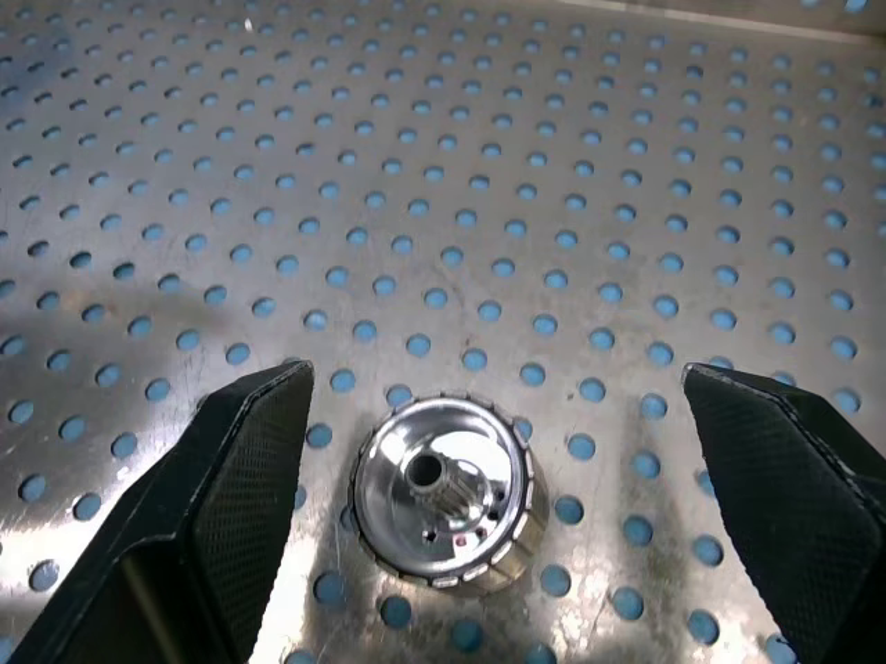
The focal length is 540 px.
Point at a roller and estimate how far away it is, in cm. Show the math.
Pixel: (443, 490)
Opposite edges: (428, 585), (472, 400)
Span in pixels = sqrt((472 - 428)**2 + (585 - 400)**2) = 190 px
Physical span ~ 3.5 cm
Depth = focal length * physical span / span in pixels = 540 * 3.5 / 190 = 9.9 cm
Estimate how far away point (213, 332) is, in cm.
15.0
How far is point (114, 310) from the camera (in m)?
0.155
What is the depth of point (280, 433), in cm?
8.6
